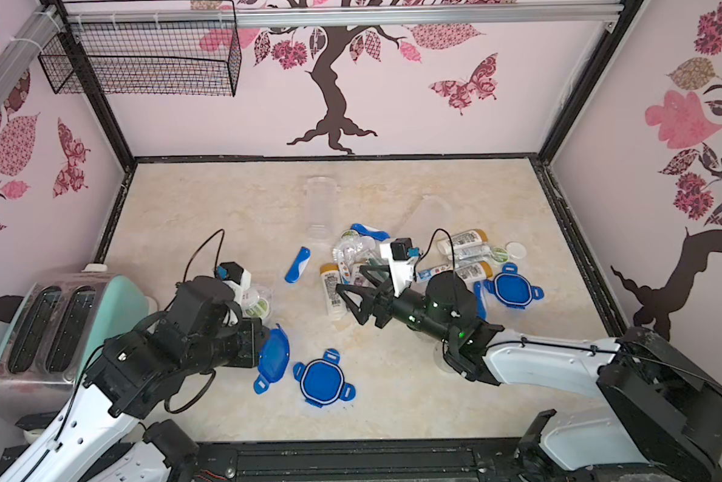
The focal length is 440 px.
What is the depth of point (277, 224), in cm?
110.1
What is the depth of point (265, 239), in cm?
106.6
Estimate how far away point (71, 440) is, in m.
0.437
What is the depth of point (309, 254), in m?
1.033
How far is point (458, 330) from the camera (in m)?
0.653
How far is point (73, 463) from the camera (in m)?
0.437
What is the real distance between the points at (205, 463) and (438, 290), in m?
0.501
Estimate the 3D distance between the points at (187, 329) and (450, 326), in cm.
40.0
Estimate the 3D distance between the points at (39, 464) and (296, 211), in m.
0.769
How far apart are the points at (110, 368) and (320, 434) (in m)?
0.465
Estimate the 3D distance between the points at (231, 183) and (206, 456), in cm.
64.9
